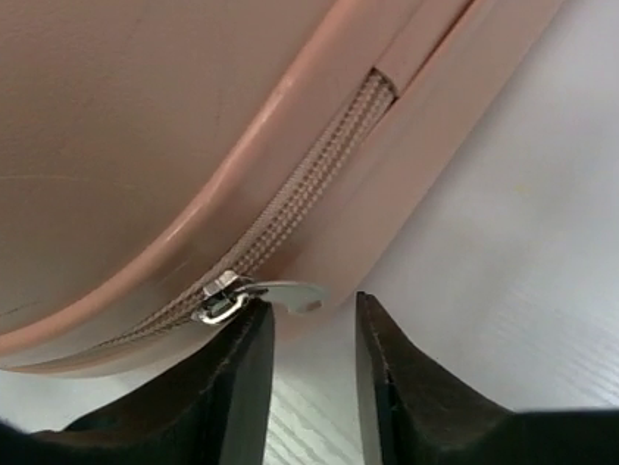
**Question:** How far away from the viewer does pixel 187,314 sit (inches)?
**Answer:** 5.3

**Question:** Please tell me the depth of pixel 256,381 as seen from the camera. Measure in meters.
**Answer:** 0.122

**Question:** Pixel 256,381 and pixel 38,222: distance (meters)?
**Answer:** 0.053

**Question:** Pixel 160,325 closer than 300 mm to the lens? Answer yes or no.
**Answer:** Yes

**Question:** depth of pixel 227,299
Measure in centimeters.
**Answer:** 13.4

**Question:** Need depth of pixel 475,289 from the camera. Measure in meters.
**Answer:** 0.218

